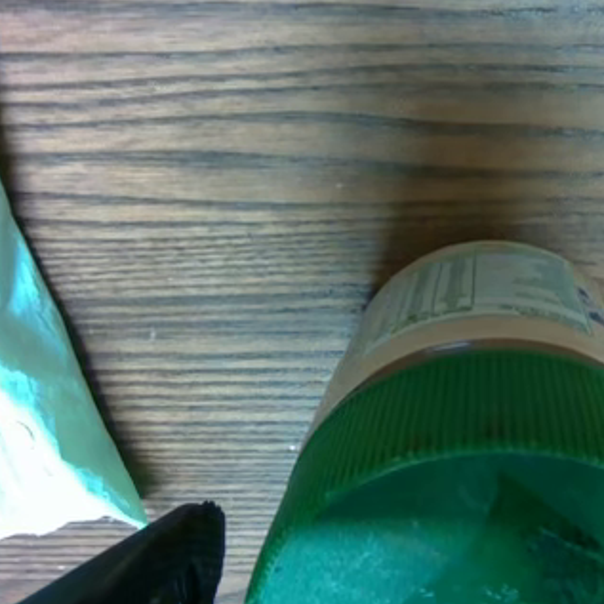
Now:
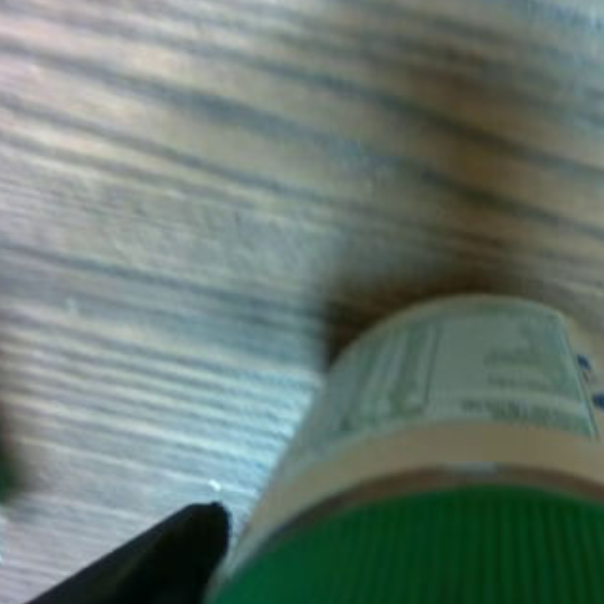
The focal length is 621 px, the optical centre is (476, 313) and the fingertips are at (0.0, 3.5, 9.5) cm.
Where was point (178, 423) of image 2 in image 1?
[252, 406]
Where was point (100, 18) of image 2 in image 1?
[113, 114]
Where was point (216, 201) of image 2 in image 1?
[232, 227]
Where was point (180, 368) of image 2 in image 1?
[240, 363]
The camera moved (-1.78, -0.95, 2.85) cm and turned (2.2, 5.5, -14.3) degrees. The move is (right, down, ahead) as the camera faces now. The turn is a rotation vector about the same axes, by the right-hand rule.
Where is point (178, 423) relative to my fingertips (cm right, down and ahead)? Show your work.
In image 1: (252, 406)
Lens distortion: small
Corrected for the turn = (252, 406) rotated by (-2.2, -5.5, 14.3) degrees = (161, 366)
Disparity in y = 366 - 423 = -57 px
Pixels from centre = 366 - 313 = 53 px
Depth = (focal length * move down - pixels from centre * move ahead) / disparity = (621 * (-0.95) - 53 * 2.85) / (-57) = (-589.95 - 151.05) / (-57) = -741 / (-57) = 13.0 cm
Right of the camera = (x - centre x) * depth / focal length = (178 - 476) * 13.0 / 621 = -6.2 cm
Down from the camera = (y - centre y) * depth / focal length = (423 - 313) * 13.0 / 621 = 2.3 cm
Offset = (right, down, depth) - fingertips = (-6.2, 2.3, 13.0) - (0.0, 3.5, 9.5) = (-6.2, -1.2, 3.5) cm
Between the fingers? no
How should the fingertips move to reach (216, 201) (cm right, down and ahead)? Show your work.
In image 1: (232, 227)
Lens distortion: small
Corrected for the turn = (232, 227) rotated by (-2.2, -5.5, 14.3) degrees = (190, 181)
Disparity in x = 190 - 216 = -26 px
Pixels from centre = 190 - 476 = -286 px
Depth = (focal length * move right - pixels from centre * move ahead) / disparity = (621 * (-1.78) - (-286) * 2.85) / (-26) = (-1105.38 - (-815.1)) / (-26) = -290.28 / (-26) = 11.2 cm
Right of the camera = (x - centre x) * depth / focal length = (216 - 476) * 11.2 / 621 = -4.7 cm
Down from the camera = (y - centre y) * depth / focal length = (201 - 313) * 11.2 / 621 = -2.0 cm
Offset = (right, down, depth) - fingertips = (-4.7, -2.0, 11.2) - (0.0, 3.5, 9.5) = (-4.7, -5.5, 1.7) cm
Between the fingers? no
